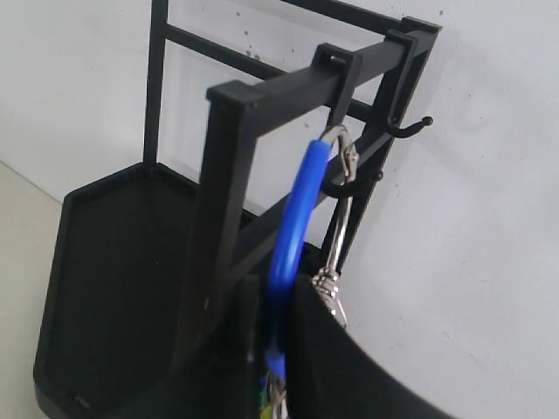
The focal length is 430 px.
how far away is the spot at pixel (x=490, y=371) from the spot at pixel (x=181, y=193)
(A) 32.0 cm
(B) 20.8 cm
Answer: A
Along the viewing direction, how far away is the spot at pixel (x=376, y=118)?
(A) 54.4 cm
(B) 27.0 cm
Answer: B
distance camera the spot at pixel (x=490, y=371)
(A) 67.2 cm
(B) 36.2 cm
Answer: B
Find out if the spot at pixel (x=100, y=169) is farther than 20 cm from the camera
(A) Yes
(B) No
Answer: A
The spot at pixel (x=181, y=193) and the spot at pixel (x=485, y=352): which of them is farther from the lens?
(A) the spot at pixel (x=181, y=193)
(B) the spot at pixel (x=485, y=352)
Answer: A
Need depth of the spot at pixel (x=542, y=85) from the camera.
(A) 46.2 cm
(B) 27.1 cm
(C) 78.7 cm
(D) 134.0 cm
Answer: B
